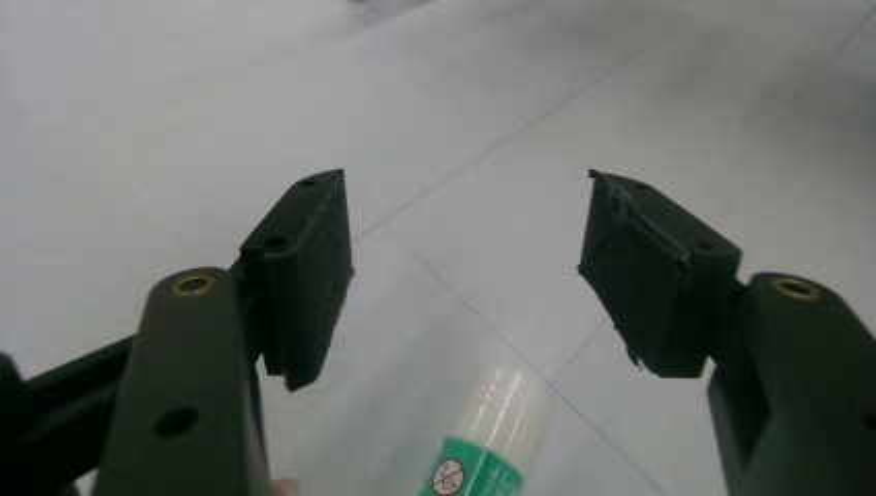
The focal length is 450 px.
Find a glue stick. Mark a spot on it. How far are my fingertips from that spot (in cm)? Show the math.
Where the fingertips would meet: at (457, 228), depth ≈ 10.8 cm
Glue stick: at (482, 463), depth ≈ 12.0 cm
Forward = object depth - fingertip depth = 12.0 - 10.8 = 1.2 cm
Right of the fingertips ≈ 0.7 cm
Down from the fingertips ≈ 6.3 cm
Total distance = √(forward² + right² + down²) = √(1.2² + 0.7² + 6.3²) = 6.5 cm
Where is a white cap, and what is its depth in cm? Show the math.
Position in the image: (503, 416)
Opposite edges: (467, 397), (541, 434)
Span in pixels = √((541 - 467)² + (434 - 397)²) = 83 px
Actual span ≈ 2.5 cm
Depth = focal length · actual span / span in pixels = 450 · 2.5 / 83 = 13.6 cm
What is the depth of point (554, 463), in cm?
14.8
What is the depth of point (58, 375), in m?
0.068
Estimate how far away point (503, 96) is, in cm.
24.7
